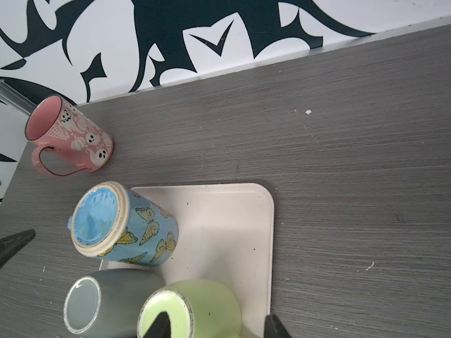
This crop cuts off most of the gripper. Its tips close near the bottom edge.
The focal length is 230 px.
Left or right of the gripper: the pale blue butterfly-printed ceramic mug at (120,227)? Easy: left.
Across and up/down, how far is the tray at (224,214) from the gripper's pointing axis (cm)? The alignment correction needed for the tray at (224,214) in the end effector's frame is 0.3 centimeters to the right and 8.3 centimeters down.
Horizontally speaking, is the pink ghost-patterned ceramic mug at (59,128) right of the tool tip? No.
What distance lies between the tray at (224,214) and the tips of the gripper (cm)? Looks like 23.5 centimeters.
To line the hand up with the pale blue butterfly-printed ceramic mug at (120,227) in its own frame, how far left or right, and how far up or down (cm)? Shift 11.0 centimeters to the left and 5.3 centimeters down.
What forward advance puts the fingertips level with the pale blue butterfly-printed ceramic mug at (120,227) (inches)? 5.7 inches.
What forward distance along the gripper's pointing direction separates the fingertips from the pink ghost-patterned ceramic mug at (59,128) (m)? 0.314 meters in the pointing direction.
